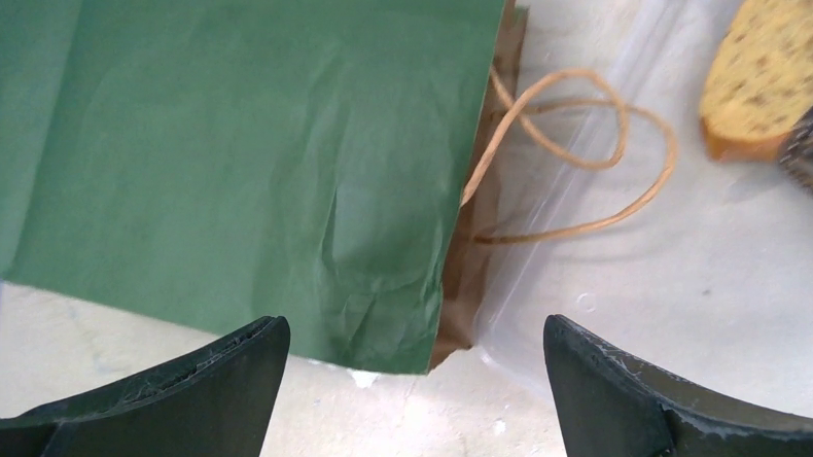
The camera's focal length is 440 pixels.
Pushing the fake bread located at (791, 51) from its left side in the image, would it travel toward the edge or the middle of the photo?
The edge
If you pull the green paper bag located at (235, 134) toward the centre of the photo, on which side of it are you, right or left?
Right
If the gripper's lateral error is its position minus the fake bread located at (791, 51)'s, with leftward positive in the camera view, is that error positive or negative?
Positive
